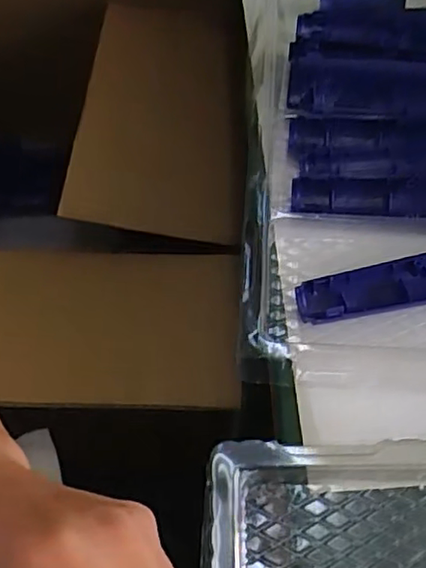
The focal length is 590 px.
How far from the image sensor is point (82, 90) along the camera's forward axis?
98.5 centimetres

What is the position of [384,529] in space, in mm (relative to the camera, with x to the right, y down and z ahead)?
(92, 132, 317)

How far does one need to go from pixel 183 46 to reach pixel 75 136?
0.931ft

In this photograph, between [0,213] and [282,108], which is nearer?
[282,108]

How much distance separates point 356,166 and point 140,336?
11.19 inches

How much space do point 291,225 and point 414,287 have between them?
0.319 feet

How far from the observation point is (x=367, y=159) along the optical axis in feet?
1.49

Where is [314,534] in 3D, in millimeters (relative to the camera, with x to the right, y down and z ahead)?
(54, 134, 316)

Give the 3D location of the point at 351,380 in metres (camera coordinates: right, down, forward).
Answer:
(0.086, 0.060, 0.364)

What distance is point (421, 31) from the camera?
1.738 feet

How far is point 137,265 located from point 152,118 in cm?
41.4

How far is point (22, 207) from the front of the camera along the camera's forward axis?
867mm

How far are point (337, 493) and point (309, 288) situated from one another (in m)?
0.13

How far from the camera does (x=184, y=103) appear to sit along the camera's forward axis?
88.2 cm

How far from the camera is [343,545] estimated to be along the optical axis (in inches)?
12.35

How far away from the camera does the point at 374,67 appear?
0.50m

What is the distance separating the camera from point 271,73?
1.689ft

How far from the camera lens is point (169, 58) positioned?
833 mm

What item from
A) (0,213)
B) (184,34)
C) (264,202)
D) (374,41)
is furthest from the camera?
(0,213)

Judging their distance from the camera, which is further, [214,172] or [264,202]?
[214,172]

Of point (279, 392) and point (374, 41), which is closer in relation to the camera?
point (279, 392)

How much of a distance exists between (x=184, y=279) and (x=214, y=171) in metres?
0.42

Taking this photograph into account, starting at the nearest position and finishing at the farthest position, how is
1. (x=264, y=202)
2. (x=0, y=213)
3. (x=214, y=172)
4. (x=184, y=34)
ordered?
(x=264, y=202), (x=184, y=34), (x=0, y=213), (x=214, y=172)
